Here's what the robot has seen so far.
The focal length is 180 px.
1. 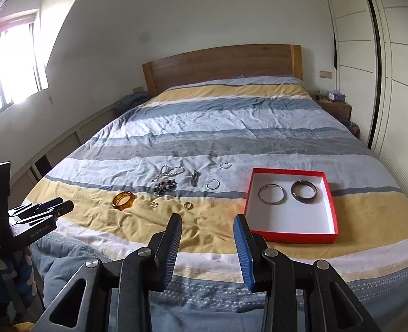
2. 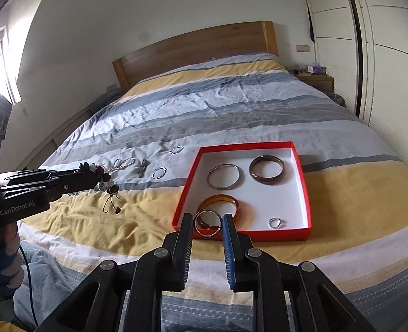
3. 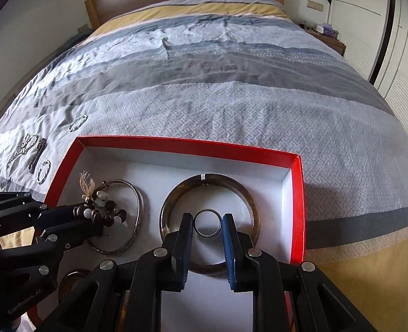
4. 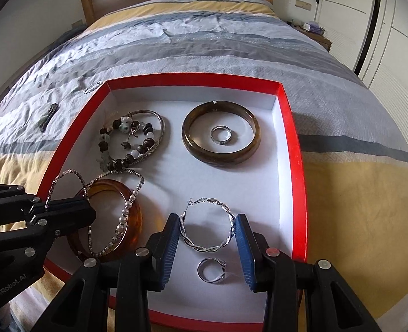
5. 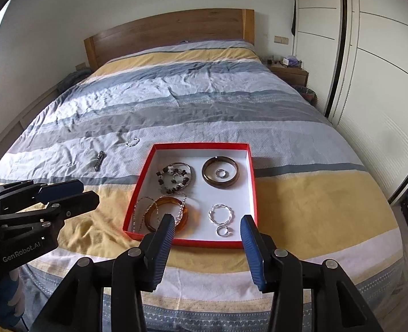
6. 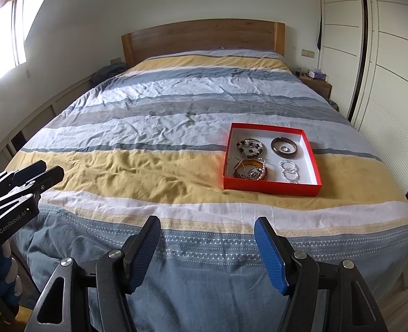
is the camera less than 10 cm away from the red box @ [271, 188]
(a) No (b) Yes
a
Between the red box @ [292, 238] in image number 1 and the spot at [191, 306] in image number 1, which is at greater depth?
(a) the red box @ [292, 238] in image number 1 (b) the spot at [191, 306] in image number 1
a
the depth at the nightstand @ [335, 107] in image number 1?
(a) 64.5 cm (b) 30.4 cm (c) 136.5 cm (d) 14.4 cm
c
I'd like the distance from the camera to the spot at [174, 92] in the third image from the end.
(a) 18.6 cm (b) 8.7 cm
a
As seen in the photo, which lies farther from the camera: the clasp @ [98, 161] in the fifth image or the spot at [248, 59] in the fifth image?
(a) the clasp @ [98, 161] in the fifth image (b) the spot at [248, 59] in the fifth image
b
